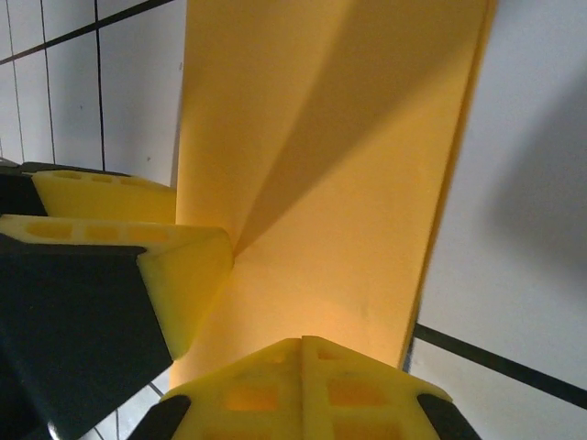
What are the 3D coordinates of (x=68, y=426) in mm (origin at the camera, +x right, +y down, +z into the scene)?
(-58, 52, 92)

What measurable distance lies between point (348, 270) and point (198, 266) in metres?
0.044

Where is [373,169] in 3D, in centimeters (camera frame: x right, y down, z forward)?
(2.1, -1.4, 9.6)

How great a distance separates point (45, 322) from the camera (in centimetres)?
8.1

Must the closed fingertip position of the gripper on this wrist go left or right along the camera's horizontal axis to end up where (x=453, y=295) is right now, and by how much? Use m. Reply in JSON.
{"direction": "right", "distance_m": 0.036}

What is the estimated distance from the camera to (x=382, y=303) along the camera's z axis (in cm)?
9.9

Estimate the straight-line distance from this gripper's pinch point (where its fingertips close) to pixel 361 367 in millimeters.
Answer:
24

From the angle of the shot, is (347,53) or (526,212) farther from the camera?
(347,53)

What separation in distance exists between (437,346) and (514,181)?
0.044 metres

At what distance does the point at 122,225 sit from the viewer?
103 millimetres

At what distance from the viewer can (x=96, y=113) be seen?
0.710 ft

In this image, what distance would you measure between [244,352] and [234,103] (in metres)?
0.096

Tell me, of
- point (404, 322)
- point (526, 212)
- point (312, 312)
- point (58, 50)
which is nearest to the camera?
point (526, 212)

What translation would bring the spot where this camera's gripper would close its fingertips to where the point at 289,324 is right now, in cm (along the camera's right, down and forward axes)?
(-0.3, 0.0, 3.2)

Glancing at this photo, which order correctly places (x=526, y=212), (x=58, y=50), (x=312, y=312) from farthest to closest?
(x=58, y=50), (x=312, y=312), (x=526, y=212)

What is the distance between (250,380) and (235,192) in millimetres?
79

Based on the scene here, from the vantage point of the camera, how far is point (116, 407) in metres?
0.097

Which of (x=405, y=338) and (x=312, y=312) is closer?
(x=405, y=338)

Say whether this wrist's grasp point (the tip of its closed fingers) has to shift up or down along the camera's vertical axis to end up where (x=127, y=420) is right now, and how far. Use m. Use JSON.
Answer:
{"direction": "down", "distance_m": 0.102}

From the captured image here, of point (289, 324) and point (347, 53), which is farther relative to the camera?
point (289, 324)

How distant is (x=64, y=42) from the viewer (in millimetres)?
238

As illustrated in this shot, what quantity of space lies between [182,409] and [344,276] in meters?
0.059

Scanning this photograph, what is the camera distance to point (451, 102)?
8.1cm

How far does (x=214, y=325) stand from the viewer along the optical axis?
157 millimetres

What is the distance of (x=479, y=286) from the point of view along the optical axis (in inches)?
3.22

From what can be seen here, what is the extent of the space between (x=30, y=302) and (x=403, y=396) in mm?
79

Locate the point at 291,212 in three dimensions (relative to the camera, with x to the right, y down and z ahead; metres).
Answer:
(-0.001, -0.004, 0.118)
